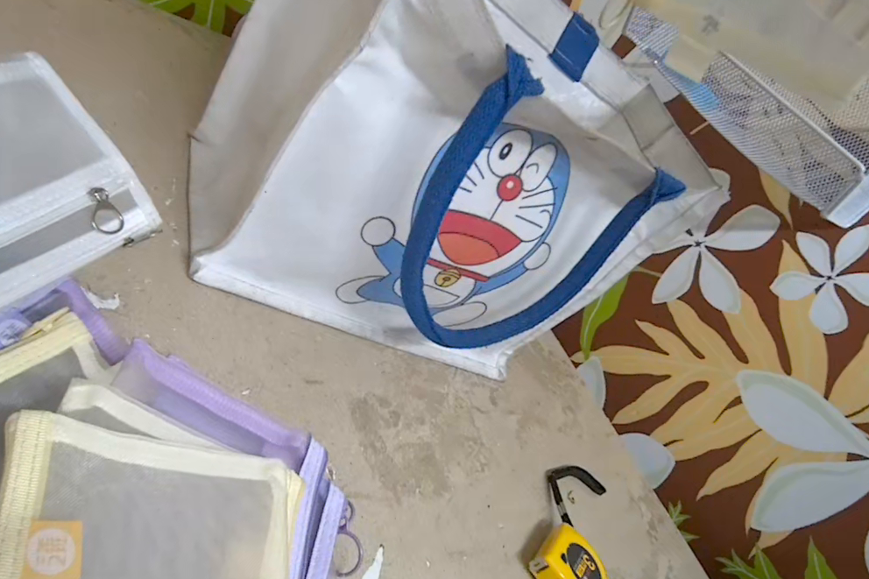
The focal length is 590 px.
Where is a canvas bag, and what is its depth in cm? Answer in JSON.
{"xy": [342, 203], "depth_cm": 36.8}
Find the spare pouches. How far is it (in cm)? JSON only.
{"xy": [136, 568], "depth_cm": 22.2}
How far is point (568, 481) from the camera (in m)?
0.54
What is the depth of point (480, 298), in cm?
45.8
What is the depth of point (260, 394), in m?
0.36
